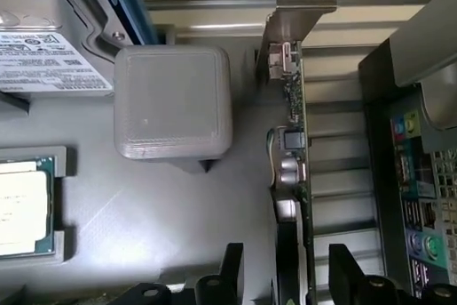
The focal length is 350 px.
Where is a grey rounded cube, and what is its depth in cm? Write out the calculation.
Pixel: (173, 102)
Endpoints: (114, 102), (231, 102)
Size in pixels = 231 - 114 = 117 px
Real size ≈ 2.8 cm
Distance = focal length × real size / size in pixels = 350 × 2.8 / 117 = 8.4 cm
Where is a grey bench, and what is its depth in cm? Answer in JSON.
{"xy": [156, 244], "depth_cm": 20.8}
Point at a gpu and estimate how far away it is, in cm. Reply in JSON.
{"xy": [294, 147], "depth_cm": 14.9}
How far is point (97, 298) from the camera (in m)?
0.193
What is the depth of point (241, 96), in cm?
22.9
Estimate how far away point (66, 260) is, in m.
0.200
